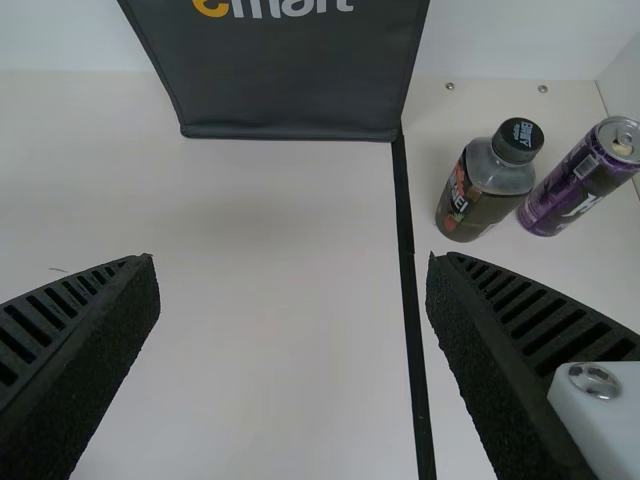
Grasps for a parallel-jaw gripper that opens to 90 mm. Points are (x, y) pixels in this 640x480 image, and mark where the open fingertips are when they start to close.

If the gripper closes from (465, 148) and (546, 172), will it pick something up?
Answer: Yes

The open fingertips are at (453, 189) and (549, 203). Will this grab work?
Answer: No

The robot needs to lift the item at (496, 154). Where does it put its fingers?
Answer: [[468, 129], [537, 187]]

